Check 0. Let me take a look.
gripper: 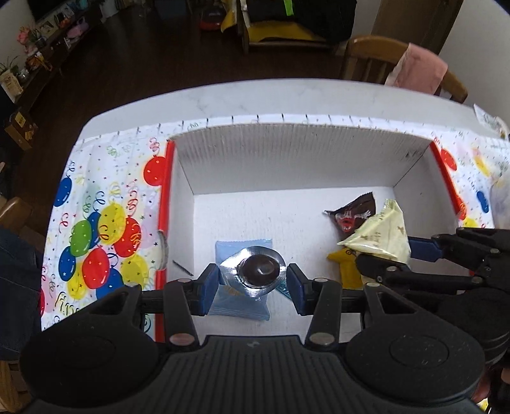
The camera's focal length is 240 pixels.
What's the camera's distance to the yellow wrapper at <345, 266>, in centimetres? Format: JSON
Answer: {"value_cm": 24}
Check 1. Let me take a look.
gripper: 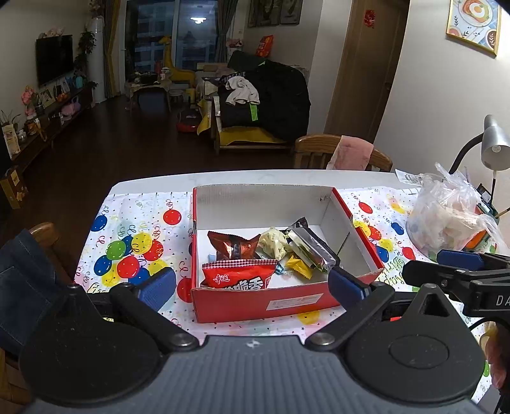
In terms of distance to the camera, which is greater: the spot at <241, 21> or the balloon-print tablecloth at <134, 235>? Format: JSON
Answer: {"value": "spot at <241, 21>"}
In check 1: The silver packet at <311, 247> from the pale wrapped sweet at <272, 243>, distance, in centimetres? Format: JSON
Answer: {"value_cm": 7}
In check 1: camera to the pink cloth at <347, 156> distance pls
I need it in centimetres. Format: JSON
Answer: {"value_cm": 93}
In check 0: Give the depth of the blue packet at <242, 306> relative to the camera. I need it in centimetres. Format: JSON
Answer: {"value_cm": 22}
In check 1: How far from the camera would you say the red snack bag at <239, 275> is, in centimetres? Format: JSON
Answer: {"value_cm": 32}
